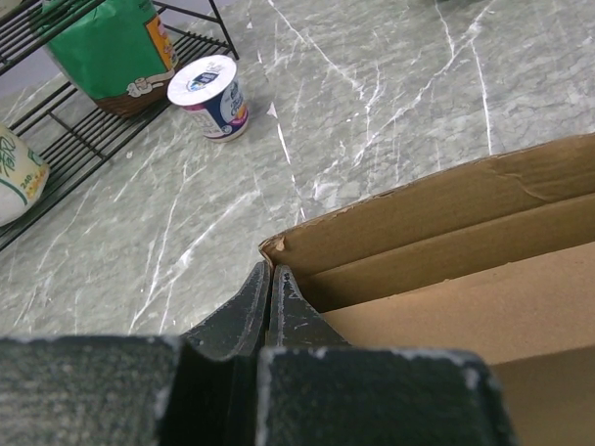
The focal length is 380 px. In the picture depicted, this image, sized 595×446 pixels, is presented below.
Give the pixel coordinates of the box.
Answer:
(450, 274)

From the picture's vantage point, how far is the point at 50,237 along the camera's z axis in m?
0.407

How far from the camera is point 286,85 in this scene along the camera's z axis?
44.2 centimetres

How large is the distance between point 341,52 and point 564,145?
372 mm

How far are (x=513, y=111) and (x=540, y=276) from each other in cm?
27.1

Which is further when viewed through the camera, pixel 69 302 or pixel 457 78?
pixel 457 78

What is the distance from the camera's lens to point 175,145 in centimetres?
43.5

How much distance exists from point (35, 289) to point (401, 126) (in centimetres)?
38.9

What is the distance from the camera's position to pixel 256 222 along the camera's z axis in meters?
0.344

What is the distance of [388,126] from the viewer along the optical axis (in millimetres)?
365

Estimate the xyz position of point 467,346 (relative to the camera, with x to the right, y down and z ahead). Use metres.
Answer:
(0.052, 0.038, 0.116)

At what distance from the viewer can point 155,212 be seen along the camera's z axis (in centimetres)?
38.4

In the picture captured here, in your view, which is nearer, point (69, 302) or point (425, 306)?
point (425, 306)

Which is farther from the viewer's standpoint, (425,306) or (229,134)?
(229,134)

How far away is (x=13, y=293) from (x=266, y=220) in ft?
0.885

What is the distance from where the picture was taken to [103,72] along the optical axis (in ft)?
1.372

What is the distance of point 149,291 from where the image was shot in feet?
1.092

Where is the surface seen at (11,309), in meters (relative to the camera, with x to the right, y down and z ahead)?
(-0.279, 0.084, 0.365)
